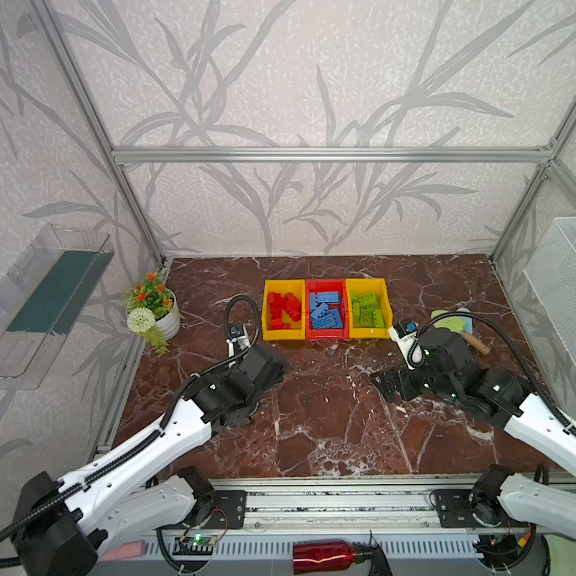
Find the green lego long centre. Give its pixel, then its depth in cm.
(363, 316), 104.4 cm
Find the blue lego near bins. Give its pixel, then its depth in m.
(322, 297), 1.085 m
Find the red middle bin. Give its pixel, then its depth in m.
(314, 286), 1.112 m
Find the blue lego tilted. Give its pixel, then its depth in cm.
(324, 317), 103.3 cm
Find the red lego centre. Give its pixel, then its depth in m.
(278, 304), 1.040 m
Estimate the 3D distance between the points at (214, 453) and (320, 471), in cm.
25.2
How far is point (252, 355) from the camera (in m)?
0.59
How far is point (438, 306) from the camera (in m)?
1.09
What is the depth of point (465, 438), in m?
0.85
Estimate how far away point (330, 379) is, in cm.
94.6
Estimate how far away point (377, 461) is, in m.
0.82
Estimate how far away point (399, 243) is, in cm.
123.6
